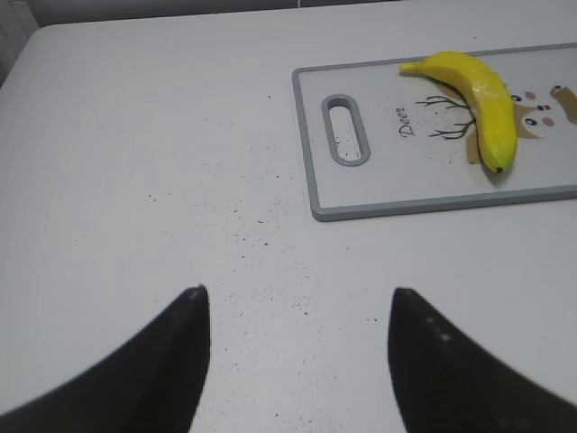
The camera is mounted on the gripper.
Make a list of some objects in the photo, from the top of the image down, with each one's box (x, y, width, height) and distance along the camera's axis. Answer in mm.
- gray cutting board: [293, 44, 284, 177]; 456 mm
- yellow banana: [400, 51, 117, 121]; 442 mm

